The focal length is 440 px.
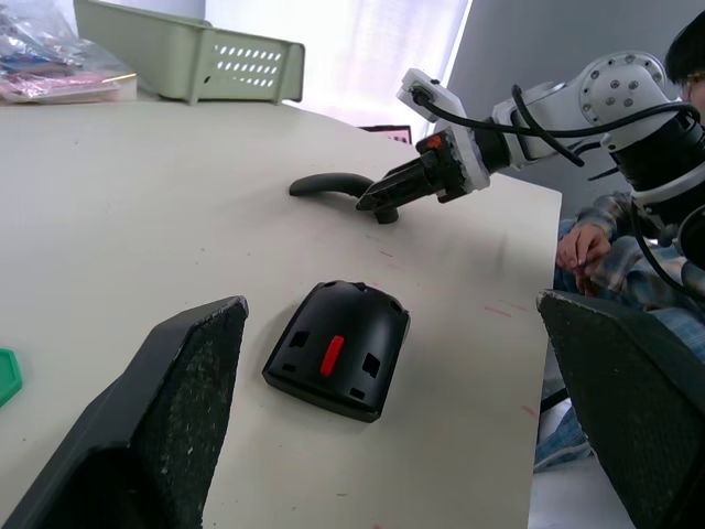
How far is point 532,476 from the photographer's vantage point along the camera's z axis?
192mm

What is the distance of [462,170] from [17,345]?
0.332 meters

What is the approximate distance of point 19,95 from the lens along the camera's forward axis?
1.677 feet

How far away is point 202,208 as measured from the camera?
0.369m

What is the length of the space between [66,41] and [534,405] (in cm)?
75.3

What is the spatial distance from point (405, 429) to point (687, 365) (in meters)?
0.153

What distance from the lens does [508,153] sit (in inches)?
14.57

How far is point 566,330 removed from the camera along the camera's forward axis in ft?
0.298

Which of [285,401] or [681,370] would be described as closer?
[681,370]

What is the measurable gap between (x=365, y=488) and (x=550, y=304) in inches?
4.45

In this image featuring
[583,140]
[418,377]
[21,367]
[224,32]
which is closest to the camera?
[21,367]

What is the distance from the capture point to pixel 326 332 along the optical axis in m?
0.214

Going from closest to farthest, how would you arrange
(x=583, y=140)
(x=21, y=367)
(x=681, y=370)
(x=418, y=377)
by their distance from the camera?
(x=681, y=370), (x=21, y=367), (x=418, y=377), (x=583, y=140)

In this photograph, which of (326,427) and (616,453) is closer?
(616,453)

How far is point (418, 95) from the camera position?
36.5 cm

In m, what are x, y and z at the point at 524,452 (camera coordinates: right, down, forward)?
(0.082, 0.088, 0.204)

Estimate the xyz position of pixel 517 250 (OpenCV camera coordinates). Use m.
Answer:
(0.167, -0.017, 0.436)

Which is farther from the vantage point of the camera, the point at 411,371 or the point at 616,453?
the point at 411,371

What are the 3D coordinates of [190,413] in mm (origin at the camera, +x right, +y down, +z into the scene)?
(-26, 24, 69)

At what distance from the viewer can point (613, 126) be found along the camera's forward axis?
32.1cm

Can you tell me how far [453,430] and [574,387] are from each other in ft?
0.425

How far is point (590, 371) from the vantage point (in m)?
0.082

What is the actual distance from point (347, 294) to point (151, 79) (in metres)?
0.596
